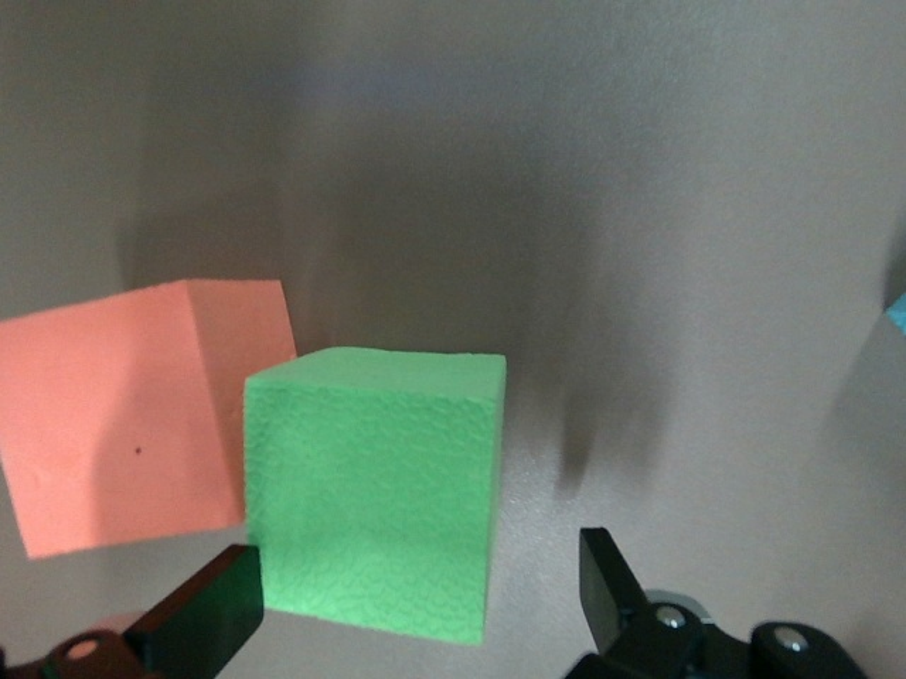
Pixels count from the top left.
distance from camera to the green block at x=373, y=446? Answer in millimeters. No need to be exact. The depth is 125 millimeters.
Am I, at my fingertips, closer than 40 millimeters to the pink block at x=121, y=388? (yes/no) No
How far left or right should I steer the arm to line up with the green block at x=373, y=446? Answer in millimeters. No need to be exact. 9 millimeters to the left or so.
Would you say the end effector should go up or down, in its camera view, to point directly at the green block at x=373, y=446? Nudge it up.
